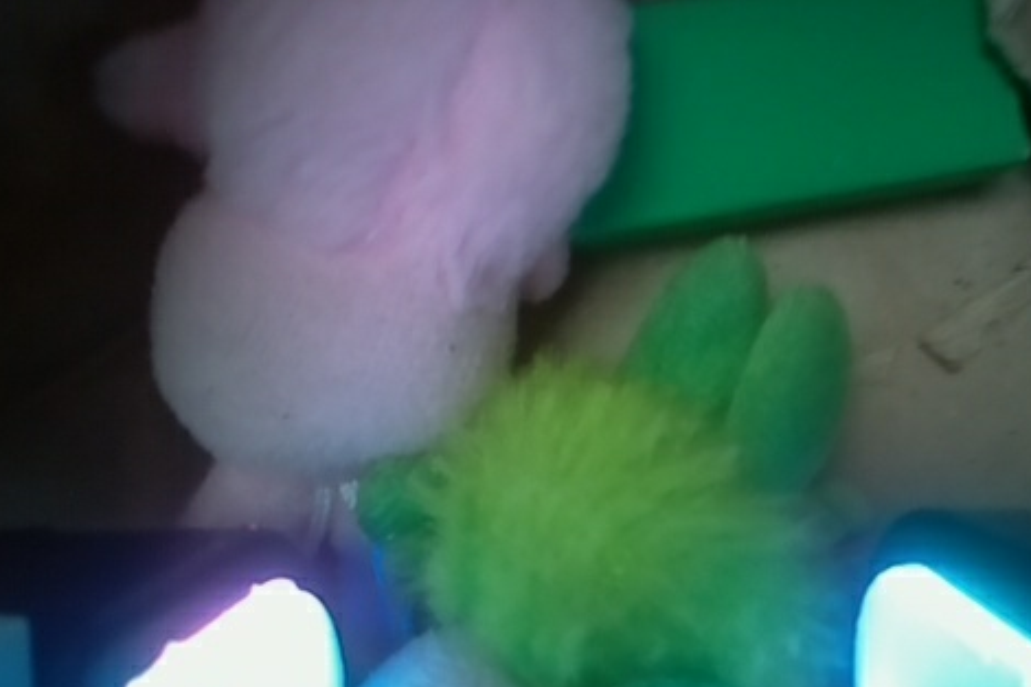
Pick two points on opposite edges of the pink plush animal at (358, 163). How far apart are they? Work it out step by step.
Physical size ≈ 4.2 cm
Opposite edges: (193, 19), (517, 302)
Apparent size = √((517 − 193)² + (302 − 19)²) = 430 px
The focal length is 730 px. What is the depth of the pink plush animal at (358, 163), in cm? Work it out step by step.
Distance from the camera = focal length × physical size ÷ apparent size = 730 × 4.2 ÷ 430 = 7.1 cm
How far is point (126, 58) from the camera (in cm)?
7.3
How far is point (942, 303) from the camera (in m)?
0.105
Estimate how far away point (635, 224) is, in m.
0.091
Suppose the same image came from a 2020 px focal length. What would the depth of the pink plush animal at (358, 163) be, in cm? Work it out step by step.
Distance from the camera = focal length × physical size ÷ apparent size = 2020 × 4.2 ÷ 430 = 19.7 cm
